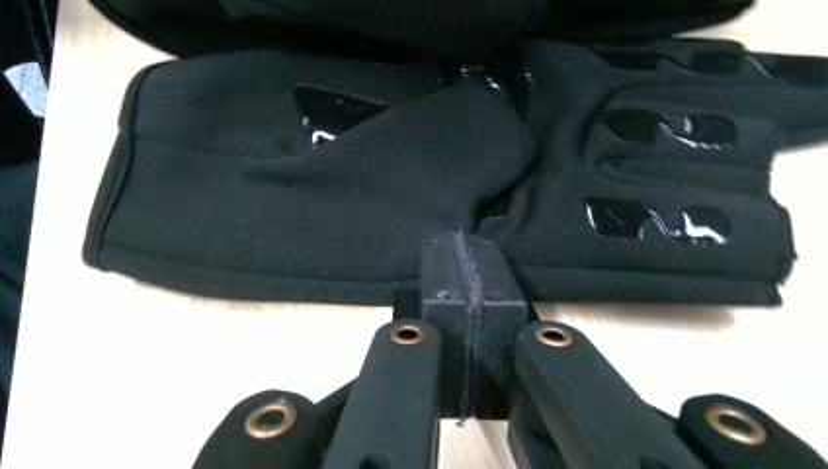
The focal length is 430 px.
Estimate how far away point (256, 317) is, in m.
0.109
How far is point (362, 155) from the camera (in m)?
0.138
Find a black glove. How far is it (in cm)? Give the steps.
Pixel: (184, 36)
Edge pixels: (127, 30), (686, 30)
Span in the image = 686 - 127 = 559 px
True span: about 24.2 cm
Depth = focal length * true span / span in the image = 430 * 24.2 / 559 = 18.6 cm
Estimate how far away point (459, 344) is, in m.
0.076
